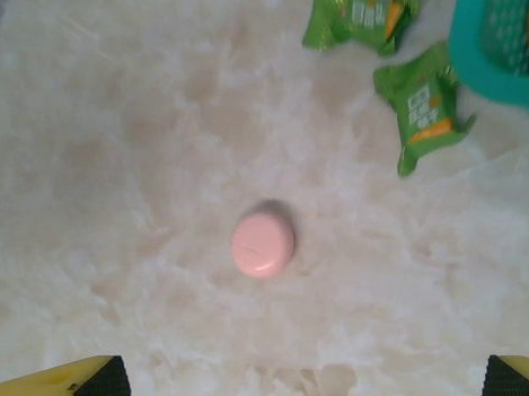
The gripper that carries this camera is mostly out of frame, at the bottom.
Query: Give the distance from the end effector fingertips to the pink case at column 264, row 243.
Result: About 23.4 centimeters straight-line.
